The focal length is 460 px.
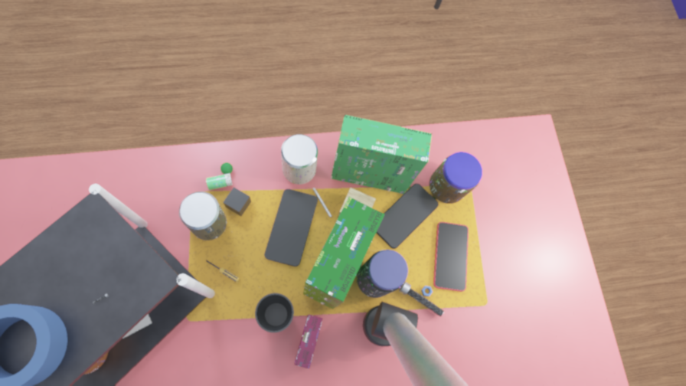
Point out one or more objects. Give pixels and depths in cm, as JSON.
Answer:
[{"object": "cup", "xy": [274, 312], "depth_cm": 91.9}, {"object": "jar", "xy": [382, 273], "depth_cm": 81.4}, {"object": "phone", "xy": [291, 227], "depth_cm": 97.0}, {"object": "cube", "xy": [237, 201], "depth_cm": 94.3}]

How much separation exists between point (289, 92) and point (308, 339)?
4.788 feet

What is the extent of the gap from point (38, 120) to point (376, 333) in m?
1.85

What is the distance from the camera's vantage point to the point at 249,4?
2.22 meters

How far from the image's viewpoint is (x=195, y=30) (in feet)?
7.04

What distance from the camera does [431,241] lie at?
3.280 ft

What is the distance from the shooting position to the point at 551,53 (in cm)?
231.0

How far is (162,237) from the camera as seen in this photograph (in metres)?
0.95

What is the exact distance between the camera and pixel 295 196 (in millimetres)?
991

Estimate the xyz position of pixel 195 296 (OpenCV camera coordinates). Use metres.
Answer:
(-0.290, 0.204, 0.907)

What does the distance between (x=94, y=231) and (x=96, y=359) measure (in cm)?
18.5

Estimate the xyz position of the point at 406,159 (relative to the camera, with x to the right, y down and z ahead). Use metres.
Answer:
(0.116, -0.061, 0.844)

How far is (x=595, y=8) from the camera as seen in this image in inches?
95.42

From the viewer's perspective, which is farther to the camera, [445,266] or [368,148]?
[445,266]

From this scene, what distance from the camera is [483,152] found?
1.08m

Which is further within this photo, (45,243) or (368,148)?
(368,148)

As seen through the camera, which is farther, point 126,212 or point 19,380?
point 126,212

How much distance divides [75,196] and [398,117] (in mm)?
1459
